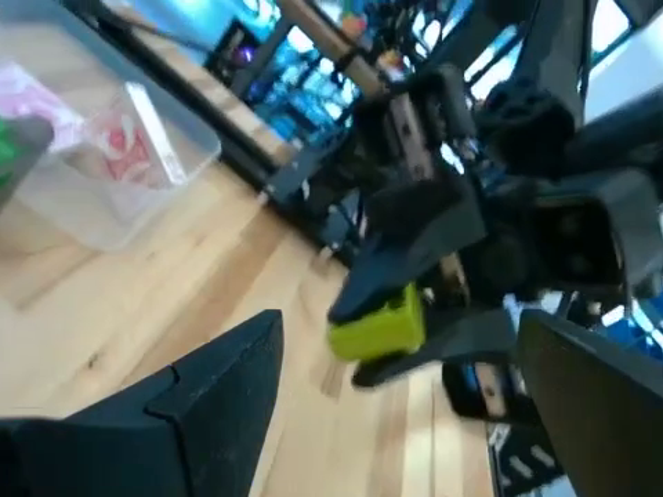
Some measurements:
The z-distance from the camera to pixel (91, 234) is 0.360 m.
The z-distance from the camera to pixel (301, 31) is 1.717 m.
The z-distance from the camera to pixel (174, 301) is 0.384 m.
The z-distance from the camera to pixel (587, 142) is 0.234 m.
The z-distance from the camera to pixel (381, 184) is 0.552 m.
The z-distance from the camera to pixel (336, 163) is 0.557 m.
